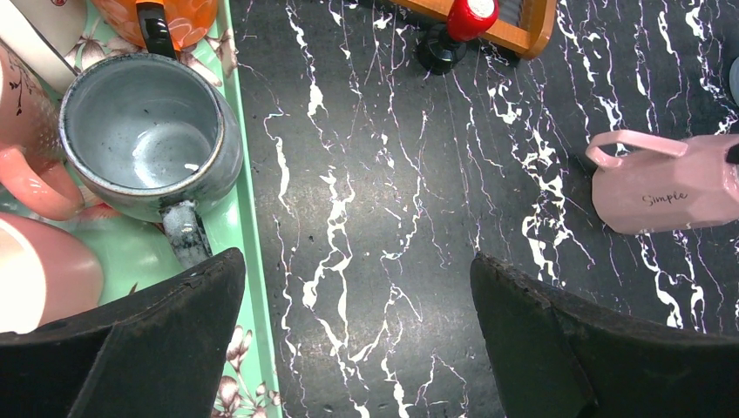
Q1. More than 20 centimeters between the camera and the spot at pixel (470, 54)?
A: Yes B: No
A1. A

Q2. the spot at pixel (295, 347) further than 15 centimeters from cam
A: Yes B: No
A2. A

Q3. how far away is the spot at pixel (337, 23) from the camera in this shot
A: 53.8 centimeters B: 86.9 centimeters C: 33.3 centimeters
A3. C

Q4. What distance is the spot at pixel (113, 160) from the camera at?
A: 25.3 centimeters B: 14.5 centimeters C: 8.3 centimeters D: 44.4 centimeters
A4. A

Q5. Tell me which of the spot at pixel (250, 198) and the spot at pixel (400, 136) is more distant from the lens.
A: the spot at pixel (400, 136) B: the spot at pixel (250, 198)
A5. A

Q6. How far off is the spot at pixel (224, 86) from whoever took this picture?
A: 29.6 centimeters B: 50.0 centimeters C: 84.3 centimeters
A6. A

